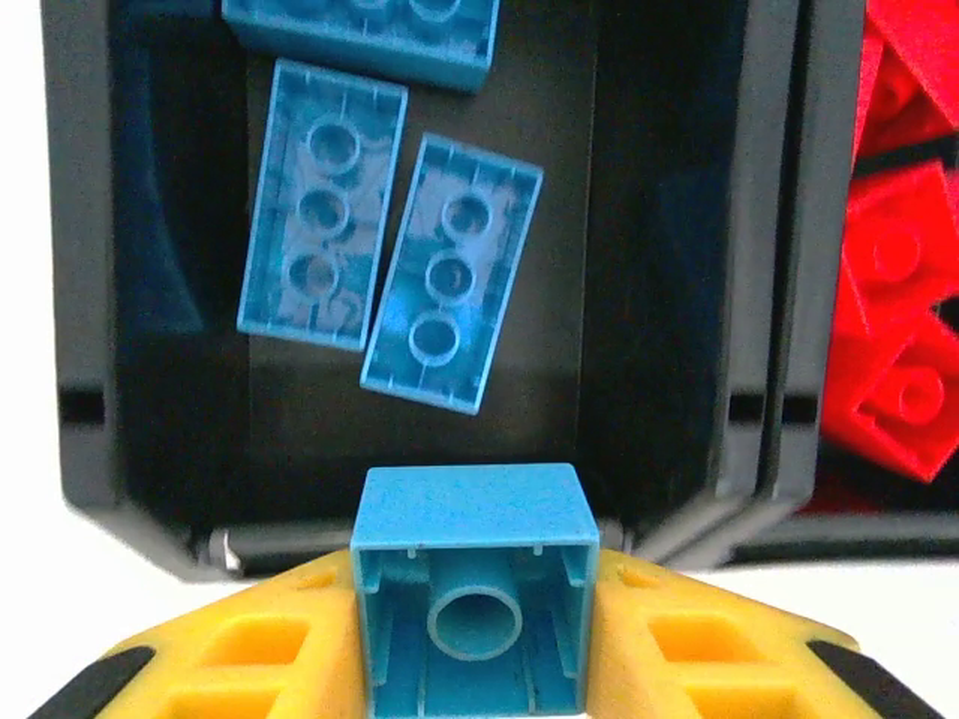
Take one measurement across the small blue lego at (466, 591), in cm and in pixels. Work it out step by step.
True span ≈ 3.0 cm
Edges: (356, 594), (592, 589)
Span in pixels = √((592 − 356)² + (594 − 589)²) = 236 px
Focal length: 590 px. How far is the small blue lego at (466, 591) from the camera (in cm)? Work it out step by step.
Distance = focal length × true span / span in pixels = 590 × 3.0 / 236 = 7.5 cm
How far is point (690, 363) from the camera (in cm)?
11.5
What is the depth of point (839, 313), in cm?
14.6
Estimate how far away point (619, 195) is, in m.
0.15
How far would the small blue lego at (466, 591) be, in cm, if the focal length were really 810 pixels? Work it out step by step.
Distance = focal length × true span / span in pixels = 810 × 3.0 / 236 = 10.3 cm
